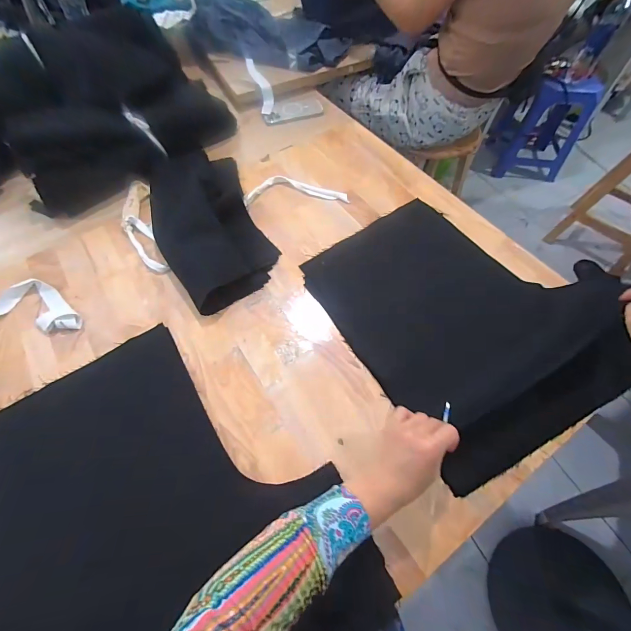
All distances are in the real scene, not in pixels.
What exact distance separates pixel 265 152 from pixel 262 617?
2.713ft

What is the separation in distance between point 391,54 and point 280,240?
0.746 metres

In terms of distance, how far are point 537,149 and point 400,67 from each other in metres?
1.447

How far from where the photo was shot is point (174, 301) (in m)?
0.572

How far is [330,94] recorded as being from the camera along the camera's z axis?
40.06 inches

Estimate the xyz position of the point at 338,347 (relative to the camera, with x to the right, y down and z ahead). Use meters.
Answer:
(0.036, 0.052, 0.536)

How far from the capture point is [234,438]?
1.540ft

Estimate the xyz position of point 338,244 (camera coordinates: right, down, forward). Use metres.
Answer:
(0.045, -0.145, 0.652)

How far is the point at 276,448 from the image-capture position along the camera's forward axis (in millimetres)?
466

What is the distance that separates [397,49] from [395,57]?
2.3cm

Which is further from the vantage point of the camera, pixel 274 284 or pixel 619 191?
pixel 619 191

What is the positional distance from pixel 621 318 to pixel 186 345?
65.9cm

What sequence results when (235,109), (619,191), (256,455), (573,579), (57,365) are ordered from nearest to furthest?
(256,455) < (57,365) < (235,109) < (573,579) < (619,191)

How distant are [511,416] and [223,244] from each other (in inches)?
21.09

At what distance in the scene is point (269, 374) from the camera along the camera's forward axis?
516 mm

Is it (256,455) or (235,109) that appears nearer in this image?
(256,455)

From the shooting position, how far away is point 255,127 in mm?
837

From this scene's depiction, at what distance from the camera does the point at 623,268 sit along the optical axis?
4.930ft

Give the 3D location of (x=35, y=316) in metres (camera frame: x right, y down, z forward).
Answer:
(-0.483, 0.002, 0.549)

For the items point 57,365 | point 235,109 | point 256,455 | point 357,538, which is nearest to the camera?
point 357,538

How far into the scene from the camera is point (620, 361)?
48.0cm

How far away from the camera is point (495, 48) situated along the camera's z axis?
675 millimetres
